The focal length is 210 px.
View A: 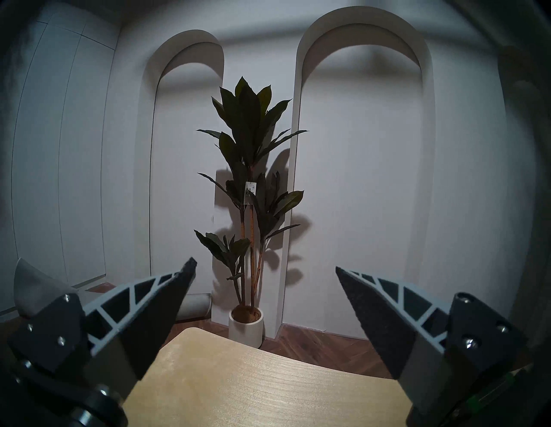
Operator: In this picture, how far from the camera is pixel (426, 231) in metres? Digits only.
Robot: 1.05
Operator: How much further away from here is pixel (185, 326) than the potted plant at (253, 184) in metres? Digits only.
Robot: 0.24
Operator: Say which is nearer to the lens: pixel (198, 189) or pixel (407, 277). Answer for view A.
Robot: pixel (407, 277)
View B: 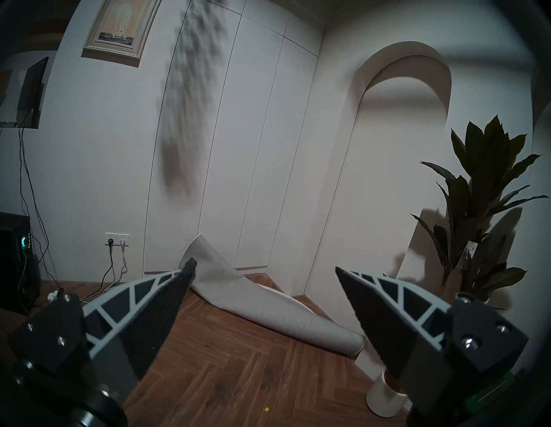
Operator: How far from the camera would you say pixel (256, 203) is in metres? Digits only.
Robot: 1.95
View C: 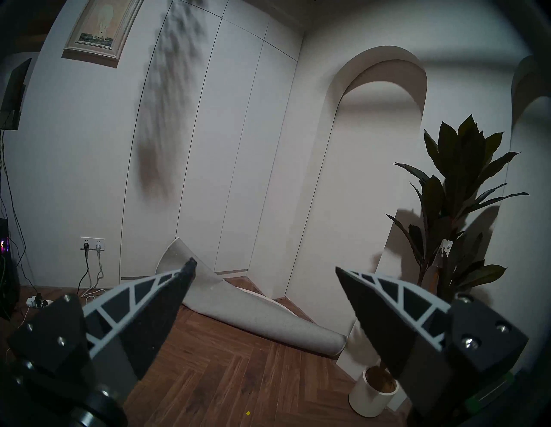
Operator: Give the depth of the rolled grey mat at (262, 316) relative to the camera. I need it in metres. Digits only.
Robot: 1.42
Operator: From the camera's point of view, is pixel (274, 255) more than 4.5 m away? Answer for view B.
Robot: no
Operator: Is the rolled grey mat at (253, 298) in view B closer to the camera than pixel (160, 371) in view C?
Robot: no
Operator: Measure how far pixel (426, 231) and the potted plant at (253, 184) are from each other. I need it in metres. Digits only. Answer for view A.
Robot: 0.98
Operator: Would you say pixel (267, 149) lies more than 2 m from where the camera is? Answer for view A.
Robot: no
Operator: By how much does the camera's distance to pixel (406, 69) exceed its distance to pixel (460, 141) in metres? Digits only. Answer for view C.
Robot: 0.63
